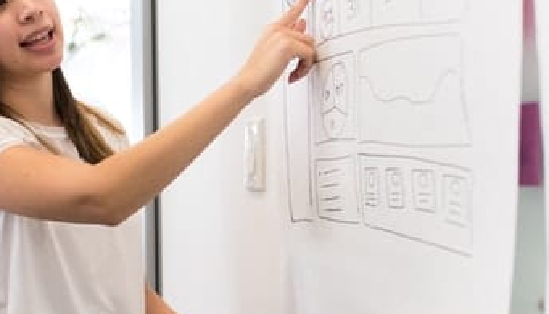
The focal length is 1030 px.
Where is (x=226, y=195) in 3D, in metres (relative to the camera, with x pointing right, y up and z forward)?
(-0.07, -0.06, 1.54)

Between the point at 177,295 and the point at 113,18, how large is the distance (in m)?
1.52

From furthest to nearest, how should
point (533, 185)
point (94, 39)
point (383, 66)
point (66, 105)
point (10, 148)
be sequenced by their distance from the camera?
point (94, 39), point (66, 105), point (10, 148), point (383, 66), point (533, 185)

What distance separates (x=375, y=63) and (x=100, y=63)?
214cm

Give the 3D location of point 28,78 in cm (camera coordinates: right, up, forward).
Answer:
(-33, 10, 137)

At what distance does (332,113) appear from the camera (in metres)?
1.13

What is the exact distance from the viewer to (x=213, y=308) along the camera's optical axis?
1620mm

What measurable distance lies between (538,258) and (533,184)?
58 mm

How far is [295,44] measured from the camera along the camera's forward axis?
1151mm

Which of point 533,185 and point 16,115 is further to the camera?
point 16,115

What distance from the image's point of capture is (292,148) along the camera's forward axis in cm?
126

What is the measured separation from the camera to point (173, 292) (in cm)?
185

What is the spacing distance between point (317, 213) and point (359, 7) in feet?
0.85

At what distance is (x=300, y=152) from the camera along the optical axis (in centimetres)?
124

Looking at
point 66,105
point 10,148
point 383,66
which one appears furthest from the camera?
point 66,105

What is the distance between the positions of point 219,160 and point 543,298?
84 centimetres

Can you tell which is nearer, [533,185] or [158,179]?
[533,185]

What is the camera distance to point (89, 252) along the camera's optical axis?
1.31 m

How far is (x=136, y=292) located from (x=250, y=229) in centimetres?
19

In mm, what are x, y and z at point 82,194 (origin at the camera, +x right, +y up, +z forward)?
(-207, -40, 1110)

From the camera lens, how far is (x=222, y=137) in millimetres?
1545

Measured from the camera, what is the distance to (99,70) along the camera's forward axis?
305 cm

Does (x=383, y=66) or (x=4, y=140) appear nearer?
(x=383, y=66)
